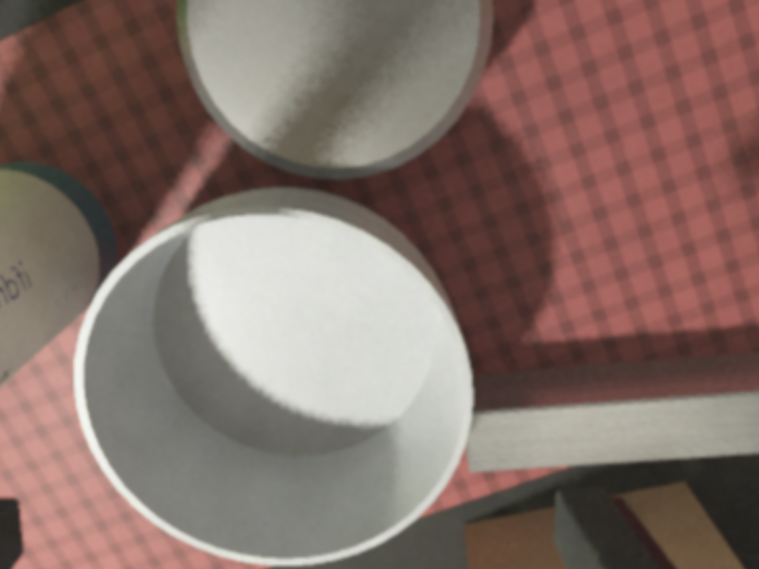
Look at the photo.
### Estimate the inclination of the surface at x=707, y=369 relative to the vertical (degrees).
0°

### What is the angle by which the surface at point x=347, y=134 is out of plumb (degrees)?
90°

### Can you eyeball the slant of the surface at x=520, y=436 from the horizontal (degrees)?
0°

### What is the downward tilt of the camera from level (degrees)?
70°

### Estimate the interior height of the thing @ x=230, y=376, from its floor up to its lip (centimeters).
4.6 cm

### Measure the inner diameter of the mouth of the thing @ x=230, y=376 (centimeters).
10.9 cm

